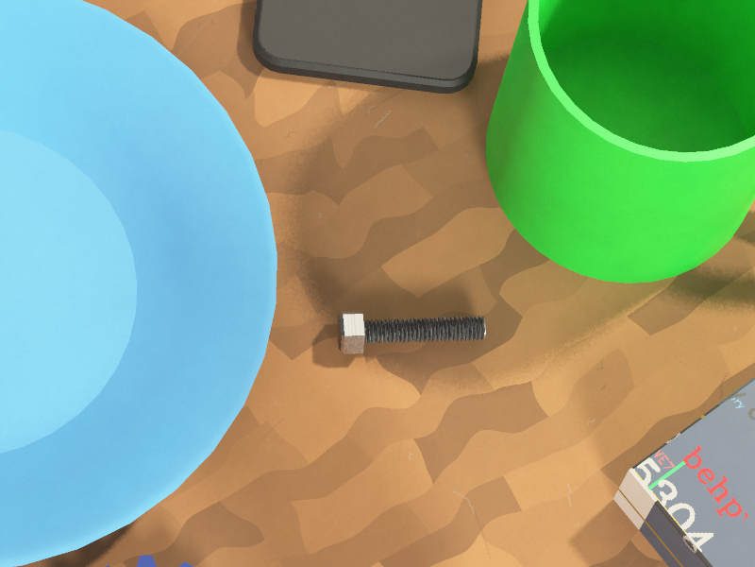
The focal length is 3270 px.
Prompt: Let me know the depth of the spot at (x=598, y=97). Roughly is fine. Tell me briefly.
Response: The scene depth at the spot at (x=598, y=97) is 106 cm.

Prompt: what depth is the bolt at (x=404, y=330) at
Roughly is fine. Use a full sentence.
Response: From the lens, the bolt at (x=404, y=330) is about 102 cm away.

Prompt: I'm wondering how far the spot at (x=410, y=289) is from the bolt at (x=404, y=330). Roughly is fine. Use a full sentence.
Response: Measured in 3D, the distance from the bolt at (x=404, y=330) to the spot at (x=410, y=289) is 2 cm.

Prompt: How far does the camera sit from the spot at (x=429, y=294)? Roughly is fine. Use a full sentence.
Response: The range from the camera to the spot at (x=429, y=294) is 103 cm.

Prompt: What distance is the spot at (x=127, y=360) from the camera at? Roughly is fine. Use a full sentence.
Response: Measured from the camera, the spot at (x=127, y=360) is 101 cm away.

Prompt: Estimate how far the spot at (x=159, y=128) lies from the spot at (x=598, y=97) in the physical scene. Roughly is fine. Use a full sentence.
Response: Taking depth into account, the spot at (x=598, y=97) and the spot at (x=159, y=128) are 14 cm apart.

